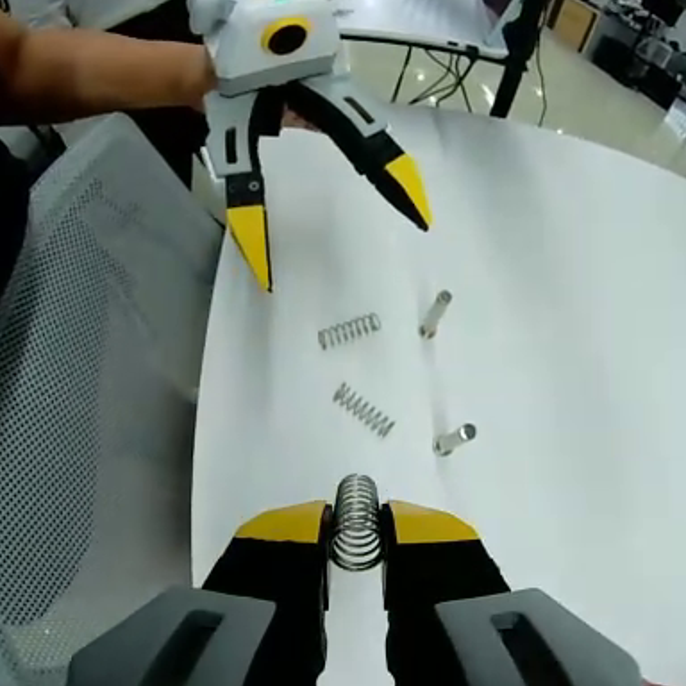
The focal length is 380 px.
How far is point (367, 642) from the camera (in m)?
0.210
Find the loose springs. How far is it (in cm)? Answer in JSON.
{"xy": [363, 411], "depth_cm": 29.0}
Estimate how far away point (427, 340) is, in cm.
32.1
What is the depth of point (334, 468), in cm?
27.0
